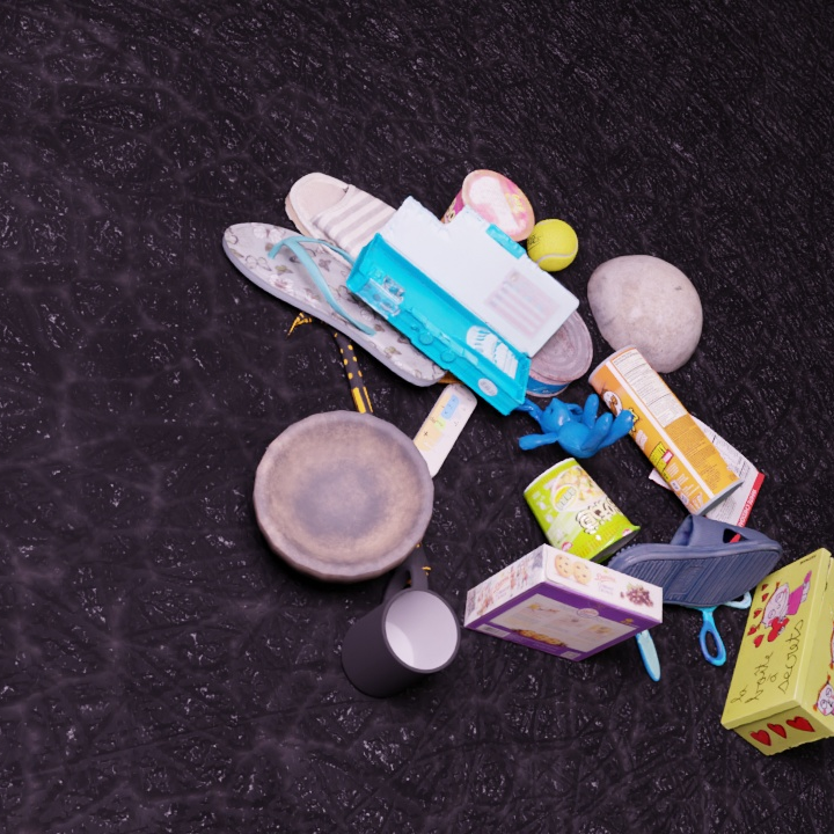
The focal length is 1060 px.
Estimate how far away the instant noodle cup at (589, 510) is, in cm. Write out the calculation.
Edge pixels: (538, 475), (612, 554)
Physical span ≈ 11.9 cm
Span in the image = √((612 - 538)² + (554 - 475)²) = 108 px
Distance = focal length × physical span / span in the image = 1060 × 11.9 / 108 = 116.8 cm
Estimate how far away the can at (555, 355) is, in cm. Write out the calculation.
Edge pixels: (587, 326), (526, 393)
Physical span ≈ 10.9 cm
Span in the image = √((587 - 526)² + (393 - 326)²) = 91 px
Distance = focal length × physical span / span in the image = 1060 × 10.9 / 91 = 127.0 cm
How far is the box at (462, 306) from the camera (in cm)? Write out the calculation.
Edge pixels: (361, 249), (528, 384)
Physical span ≈ 23.3 cm
Span in the image = √((528 - 361)² + (384 - 249)²) = 215 px
Distance = focal length × physical span / span in the image = 1060 × 23.3 / 215 = 114.9 cm
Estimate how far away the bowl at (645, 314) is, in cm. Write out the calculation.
Edge pixels: (655, 256), (655, 370)
Physical span ≈ 15.3 cm
Span in the image = 370 - 256 = 114 px
Distance = focal length × physical span / span in the image = 1060 × 15.3 / 114 = 142.3 cm
